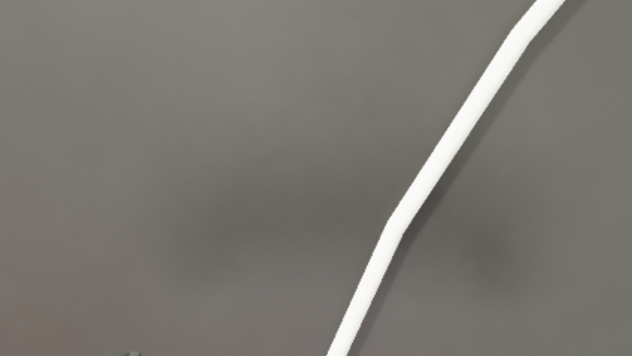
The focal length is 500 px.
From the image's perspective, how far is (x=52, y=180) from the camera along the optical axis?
148mm

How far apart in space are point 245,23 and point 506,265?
100 mm

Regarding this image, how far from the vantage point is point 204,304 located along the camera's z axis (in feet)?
0.503

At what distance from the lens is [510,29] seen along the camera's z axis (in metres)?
0.127

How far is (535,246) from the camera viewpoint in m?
0.140

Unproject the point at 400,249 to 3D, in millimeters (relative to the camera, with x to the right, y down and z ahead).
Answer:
(25, 21, 144)

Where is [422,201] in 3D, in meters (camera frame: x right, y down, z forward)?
(0.030, 0.007, 0.135)

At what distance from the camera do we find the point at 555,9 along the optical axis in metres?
0.121

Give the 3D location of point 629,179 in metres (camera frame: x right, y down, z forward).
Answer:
(0.088, 0.000, 0.133)

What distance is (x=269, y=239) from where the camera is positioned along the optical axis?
14.7 cm

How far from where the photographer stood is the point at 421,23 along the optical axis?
0.129m

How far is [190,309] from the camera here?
0.506 feet

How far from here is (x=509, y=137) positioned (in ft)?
0.438
